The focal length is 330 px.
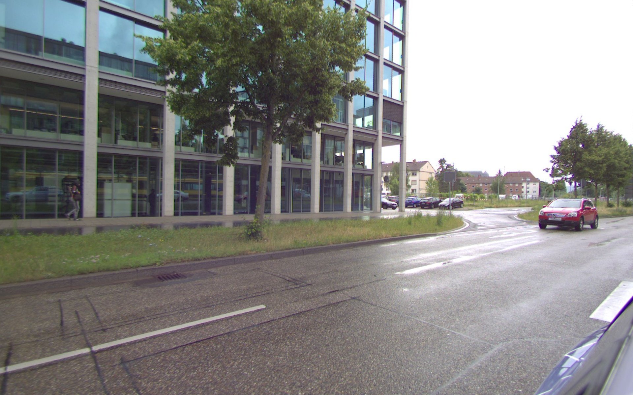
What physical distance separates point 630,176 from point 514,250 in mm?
57396

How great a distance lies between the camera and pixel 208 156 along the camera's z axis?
2207 cm

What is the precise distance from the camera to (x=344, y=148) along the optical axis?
93.3ft

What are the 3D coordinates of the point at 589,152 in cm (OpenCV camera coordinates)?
(3093, -447, 3652)

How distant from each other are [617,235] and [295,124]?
14023mm

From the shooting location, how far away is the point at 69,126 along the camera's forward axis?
56.9 ft

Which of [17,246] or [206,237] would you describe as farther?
[206,237]

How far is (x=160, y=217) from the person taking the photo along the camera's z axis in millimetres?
18022

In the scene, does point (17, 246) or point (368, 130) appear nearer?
point (17, 246)

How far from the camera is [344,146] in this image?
28.4m

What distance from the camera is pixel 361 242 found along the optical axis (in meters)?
10.2

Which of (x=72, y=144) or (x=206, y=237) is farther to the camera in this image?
(x=72, y=144)

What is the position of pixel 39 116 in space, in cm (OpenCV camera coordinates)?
(-1379, -377, 1655)

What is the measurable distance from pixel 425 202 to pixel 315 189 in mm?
23567

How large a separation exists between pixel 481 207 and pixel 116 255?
4318cm

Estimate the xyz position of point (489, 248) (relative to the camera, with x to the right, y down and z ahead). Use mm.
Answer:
(5243, 1552, 9703)

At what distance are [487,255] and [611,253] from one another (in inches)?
150

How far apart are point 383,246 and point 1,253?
9510 mm

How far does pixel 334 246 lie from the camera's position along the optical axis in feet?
31.2

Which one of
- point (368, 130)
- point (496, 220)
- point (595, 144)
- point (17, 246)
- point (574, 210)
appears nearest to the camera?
point (17, 246)

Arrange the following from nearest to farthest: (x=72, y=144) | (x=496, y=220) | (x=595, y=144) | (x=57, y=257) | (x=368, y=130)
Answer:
(x=57, y=257) < (x=72, y=144) < (x=496, y=220) < (x=368, y=130) < (x=595, y=144)

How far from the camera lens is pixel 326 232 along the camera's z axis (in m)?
12.2

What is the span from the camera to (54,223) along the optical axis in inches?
547
